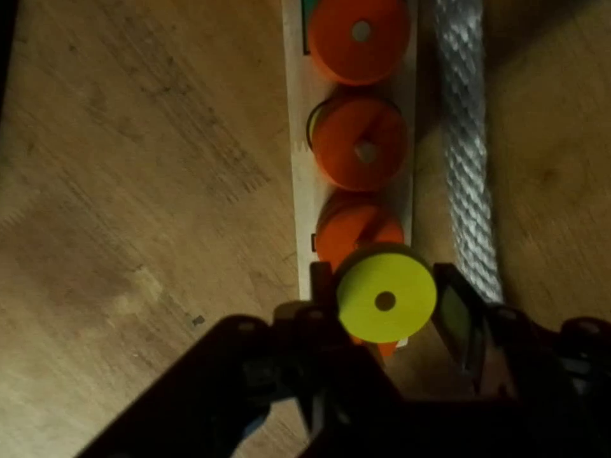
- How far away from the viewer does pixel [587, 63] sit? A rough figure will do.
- 21 cm
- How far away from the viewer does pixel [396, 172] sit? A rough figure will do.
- 18 cm
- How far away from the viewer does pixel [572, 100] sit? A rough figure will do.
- 21 cm
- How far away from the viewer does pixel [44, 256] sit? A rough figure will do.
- 22 cm
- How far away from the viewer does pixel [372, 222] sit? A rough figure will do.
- 19 cm
